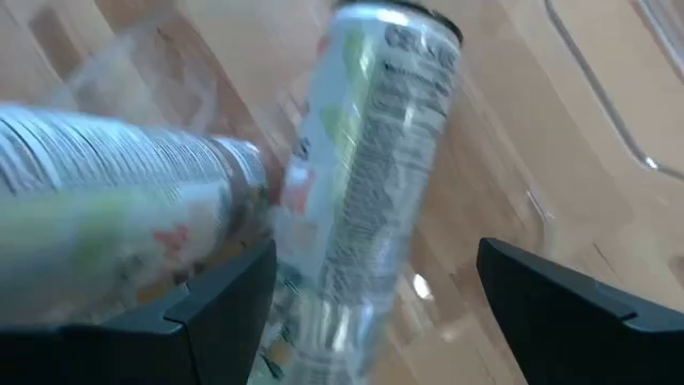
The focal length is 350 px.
<question>How far must the end effector travel sideways and vertically to aim directly at the can at <126, 197>?</question>
<answer>2.8 in left and 0.8 in up.</answer>
<question>what is distance of the can at <126, 197> to the camera</question>
<answer>3.7 in.</answer>
